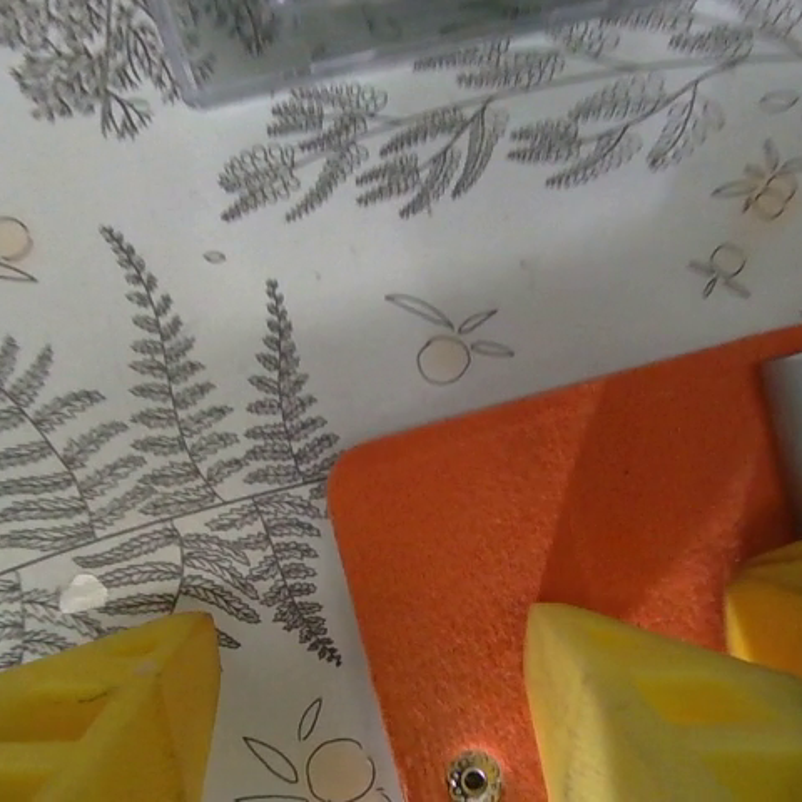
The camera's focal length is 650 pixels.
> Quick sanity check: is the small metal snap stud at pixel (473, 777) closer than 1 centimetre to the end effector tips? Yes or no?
No.
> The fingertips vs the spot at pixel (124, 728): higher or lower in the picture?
Higher.
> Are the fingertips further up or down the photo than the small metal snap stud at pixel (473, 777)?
Up.
